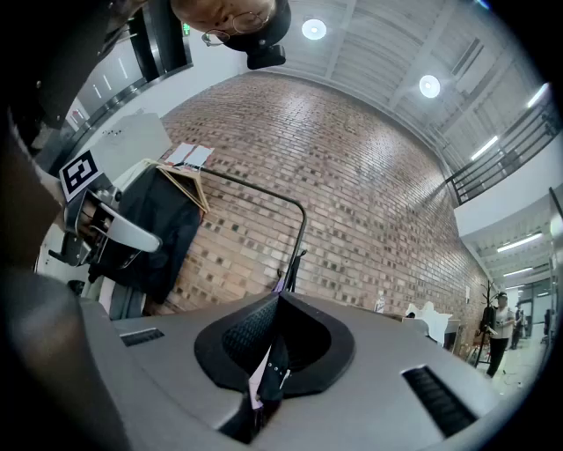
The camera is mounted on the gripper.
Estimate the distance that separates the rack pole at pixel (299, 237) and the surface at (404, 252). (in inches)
51.0 inches
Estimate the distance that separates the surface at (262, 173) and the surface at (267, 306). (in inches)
44.9 inches
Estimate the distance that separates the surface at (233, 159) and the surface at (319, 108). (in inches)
72.5 inches
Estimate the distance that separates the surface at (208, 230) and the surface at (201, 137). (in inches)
42.6 inches
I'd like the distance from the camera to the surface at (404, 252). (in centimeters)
111.6 centimeters
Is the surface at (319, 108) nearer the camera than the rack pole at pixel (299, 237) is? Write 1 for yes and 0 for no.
0
